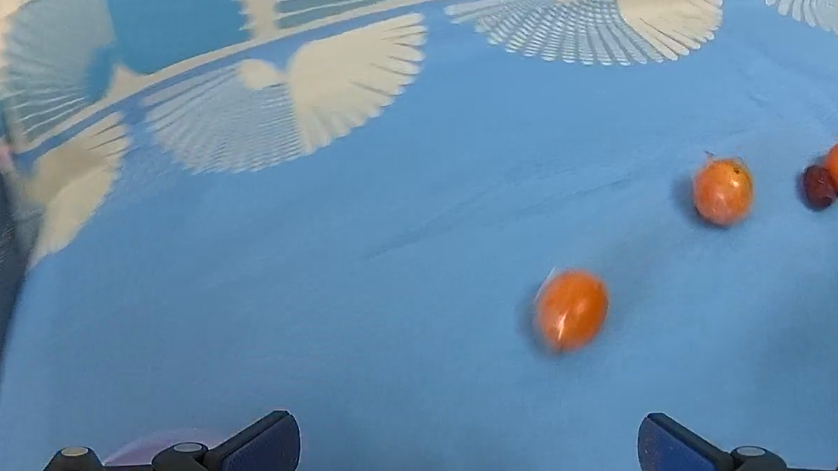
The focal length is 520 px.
Prompt: Is it wrong to say the small orange fruit at column 722, row 185 isn't to the left of the glossy orange fruit at column 570, row 308?
Response: no

Prompt: Would sliding the small orange fruit at column 722, row 185 rightward in the image start closing the horizontal gap to the glossy orange fruit at column 570, row 308?
Response: no

